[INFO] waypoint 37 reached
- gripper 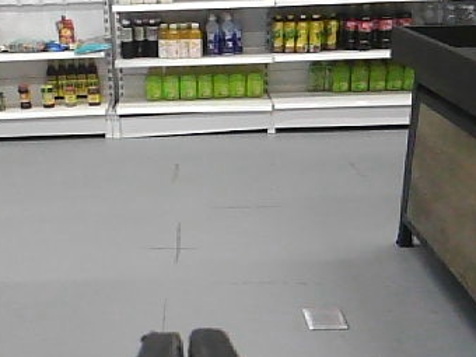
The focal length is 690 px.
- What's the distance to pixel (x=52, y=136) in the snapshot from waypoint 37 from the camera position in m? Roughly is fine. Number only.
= 4.0
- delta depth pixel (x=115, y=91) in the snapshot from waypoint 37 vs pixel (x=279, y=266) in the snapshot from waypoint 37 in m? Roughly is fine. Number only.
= 1.8
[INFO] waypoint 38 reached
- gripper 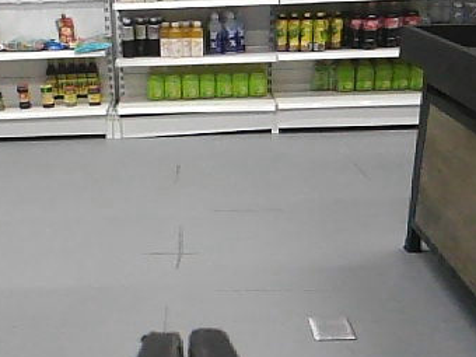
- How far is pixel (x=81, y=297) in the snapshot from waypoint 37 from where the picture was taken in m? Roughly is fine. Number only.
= 2.2
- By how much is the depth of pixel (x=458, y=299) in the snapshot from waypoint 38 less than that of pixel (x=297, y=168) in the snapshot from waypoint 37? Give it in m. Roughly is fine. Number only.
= 1.3
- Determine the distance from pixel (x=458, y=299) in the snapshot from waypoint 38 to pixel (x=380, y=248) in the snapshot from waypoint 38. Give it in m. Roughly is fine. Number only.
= 0.4
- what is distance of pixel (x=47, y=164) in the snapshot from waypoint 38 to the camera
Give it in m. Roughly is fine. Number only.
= 3.5
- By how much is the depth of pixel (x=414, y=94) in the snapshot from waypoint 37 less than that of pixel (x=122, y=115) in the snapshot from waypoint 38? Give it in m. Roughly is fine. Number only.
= 1.5
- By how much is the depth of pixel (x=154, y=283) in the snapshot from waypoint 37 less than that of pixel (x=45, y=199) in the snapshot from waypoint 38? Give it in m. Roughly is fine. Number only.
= 0.7
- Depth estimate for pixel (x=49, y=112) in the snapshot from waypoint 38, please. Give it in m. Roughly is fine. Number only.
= 3.9
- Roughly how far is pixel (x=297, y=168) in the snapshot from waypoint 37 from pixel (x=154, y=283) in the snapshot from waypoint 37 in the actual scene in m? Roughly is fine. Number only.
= 1.3
